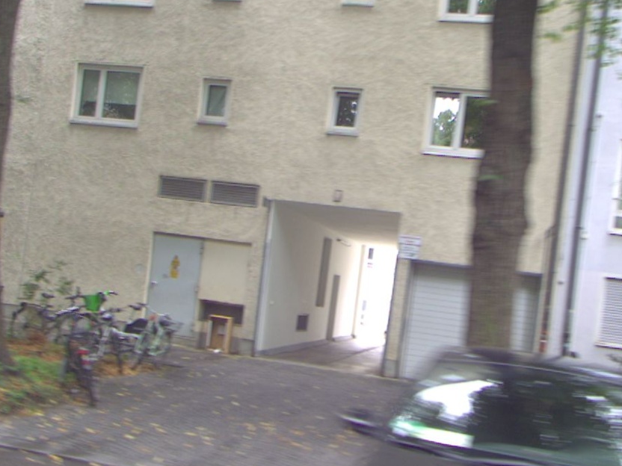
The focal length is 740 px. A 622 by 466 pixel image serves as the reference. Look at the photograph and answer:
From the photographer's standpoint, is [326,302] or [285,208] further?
[326,302]

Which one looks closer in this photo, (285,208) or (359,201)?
(359,201)

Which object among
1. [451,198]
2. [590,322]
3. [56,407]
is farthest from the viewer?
[451,198]

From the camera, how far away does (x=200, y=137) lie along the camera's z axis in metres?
17.5

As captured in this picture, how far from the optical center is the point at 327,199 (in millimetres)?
16520

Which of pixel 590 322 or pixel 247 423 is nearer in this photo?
pixel 247 423

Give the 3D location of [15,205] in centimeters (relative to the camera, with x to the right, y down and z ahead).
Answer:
(-719, -60, 1847)

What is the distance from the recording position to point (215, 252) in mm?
17158

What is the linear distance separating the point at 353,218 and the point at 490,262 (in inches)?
439

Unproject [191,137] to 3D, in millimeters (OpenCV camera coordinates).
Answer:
(-2748, -2077, 17514)

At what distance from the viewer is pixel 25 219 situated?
1838 centimetres

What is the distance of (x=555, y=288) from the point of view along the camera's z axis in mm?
15016

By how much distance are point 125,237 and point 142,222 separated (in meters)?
0.54

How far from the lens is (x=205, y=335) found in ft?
56.3

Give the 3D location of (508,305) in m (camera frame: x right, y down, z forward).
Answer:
(1.96, 0.69, 7.21)

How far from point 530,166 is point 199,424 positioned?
15.3ft

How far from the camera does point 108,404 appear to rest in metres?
9.03

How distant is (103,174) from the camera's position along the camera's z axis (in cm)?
1798

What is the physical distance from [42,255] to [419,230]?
916 cm

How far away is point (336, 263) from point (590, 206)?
9599mm

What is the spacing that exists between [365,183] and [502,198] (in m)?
9.09

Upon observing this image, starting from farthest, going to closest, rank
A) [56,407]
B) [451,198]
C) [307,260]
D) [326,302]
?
[326,302] → [307,260] → [451,198] → [56,407]

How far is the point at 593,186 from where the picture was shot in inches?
596
